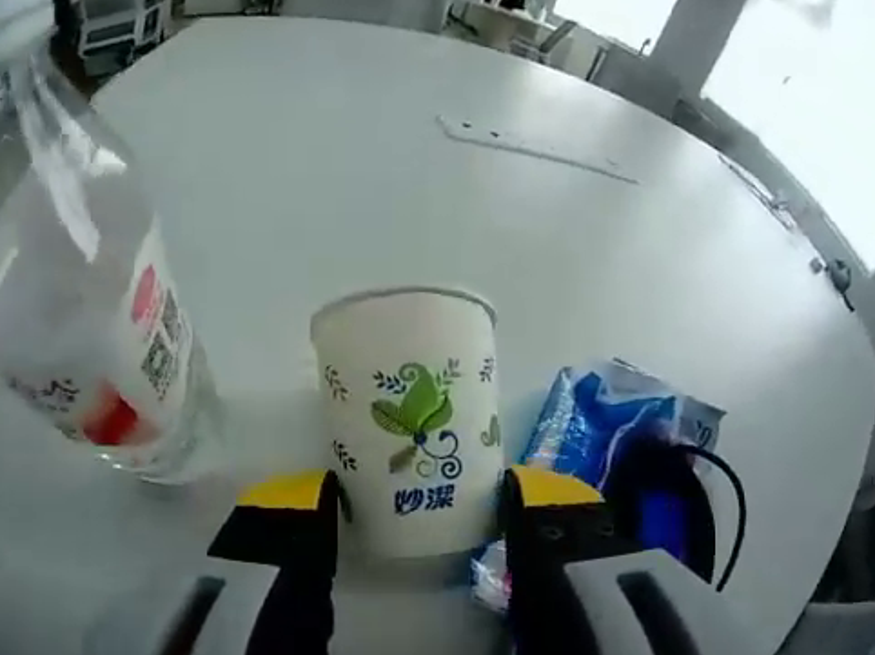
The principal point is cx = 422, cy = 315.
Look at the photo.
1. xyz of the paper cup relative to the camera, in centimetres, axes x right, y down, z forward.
(-0.4, 1.8, 10.3)
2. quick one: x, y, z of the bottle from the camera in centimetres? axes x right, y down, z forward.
(-6.4, 1.3, 5.9)
